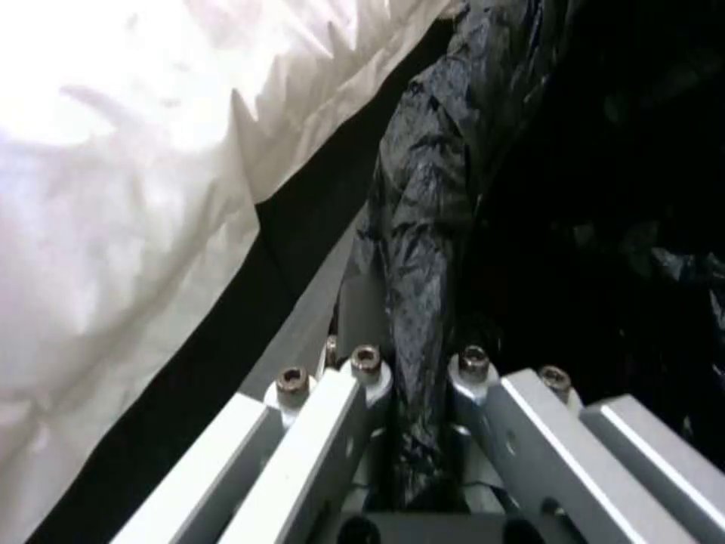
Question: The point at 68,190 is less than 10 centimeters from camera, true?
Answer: no

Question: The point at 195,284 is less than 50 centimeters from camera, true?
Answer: yes

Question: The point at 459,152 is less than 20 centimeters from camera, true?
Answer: yes

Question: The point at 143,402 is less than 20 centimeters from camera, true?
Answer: no

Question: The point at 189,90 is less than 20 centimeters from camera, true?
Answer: no

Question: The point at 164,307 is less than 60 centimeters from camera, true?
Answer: yes

